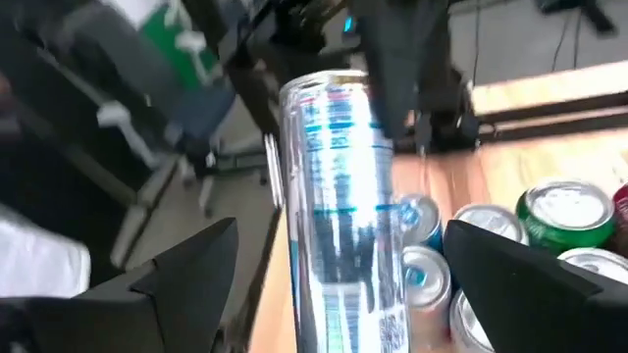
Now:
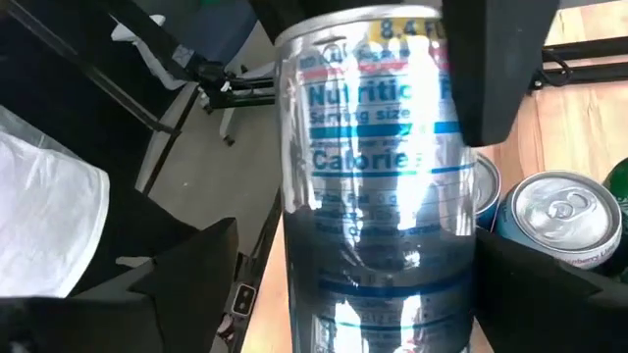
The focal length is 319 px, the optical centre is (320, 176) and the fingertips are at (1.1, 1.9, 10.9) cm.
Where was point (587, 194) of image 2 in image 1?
[502, 218]
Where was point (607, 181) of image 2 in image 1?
[516, 208]
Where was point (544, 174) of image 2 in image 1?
[472, 207]
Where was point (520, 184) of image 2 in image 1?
[456, 216]
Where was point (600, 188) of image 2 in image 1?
[511, 214]
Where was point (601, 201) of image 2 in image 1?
[511, 222]
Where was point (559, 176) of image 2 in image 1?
[482, 207]
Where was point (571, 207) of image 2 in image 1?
[492, 227]
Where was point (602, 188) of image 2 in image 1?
[513, 213]
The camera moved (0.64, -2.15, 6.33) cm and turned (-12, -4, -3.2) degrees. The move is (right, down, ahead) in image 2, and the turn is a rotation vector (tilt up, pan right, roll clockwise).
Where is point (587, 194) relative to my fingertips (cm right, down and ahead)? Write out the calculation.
Same point in image 1: (502, 218)
Lens distortion: small
Without the rotation = (502, 218) rotated by (12, 4, 3.2) degrees = (530, 162)
Disparity in x = 530 - 587 = -57 px
Pixels from centre = 530 - 320 = 210 px
Depth = (focal length · move right - pixels from centre · move ahead) / disparity = (319 · 0.64 - 210 · 6.33) / (-57) = (204.16 - 1329.3) / (-57) = -1125.14 / (-57) = 19.7 cm
Right of the camera ≈ 16.7 cm
Down from the camera ≈ 1.2 cm
From the fingertips = (right, down, depth) - fingertips = (16.7, 1.2, 19.7) - (1.1, 1.9, 10.9) = (15.6, -0.7, 8.8) cm
Would the fingertips close on that exact spot? no
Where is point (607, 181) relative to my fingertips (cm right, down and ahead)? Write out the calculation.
Same point in image 1: (516, 208)
Lens distortion: small
Without the rotation = (516, 208) rotated by (12, 4, 3.2) degrees = (547, 153)
Disparity in x = 547 - 607 = -60 px
Pixels from centre = 547 - 320 = 227 px
Depth = (focal length · move right - pixels from centre · move ahead) / disparity = (319 · 0.64 - 227 · 6.33) / (-60) = (204.16 - 1436.91) / (-60) = -1232.75 / (-60) = 20.5 cm
Right of the camera ≈ 18.8 cm
Down from the camera ≈ 0.4 cm
From the fingertips = (right, down, depth) - fingertips = (18.8, 0.4, 20.5) - (1.1, 1.9, 10.9) = (17.7, -1.5, 9.6) cm
Would the fingertips close on that exact spot? no
